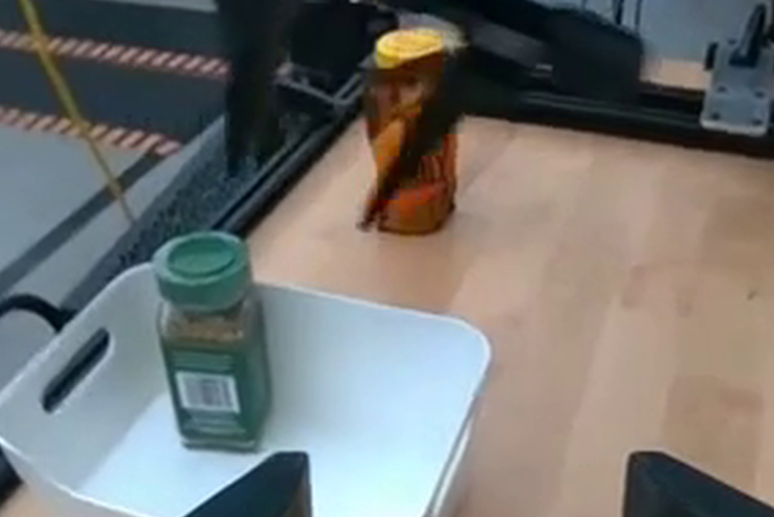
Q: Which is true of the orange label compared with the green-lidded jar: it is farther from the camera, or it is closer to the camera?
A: farther
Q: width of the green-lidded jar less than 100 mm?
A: yes
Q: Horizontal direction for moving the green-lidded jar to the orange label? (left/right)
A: right
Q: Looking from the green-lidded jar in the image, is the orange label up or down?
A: up
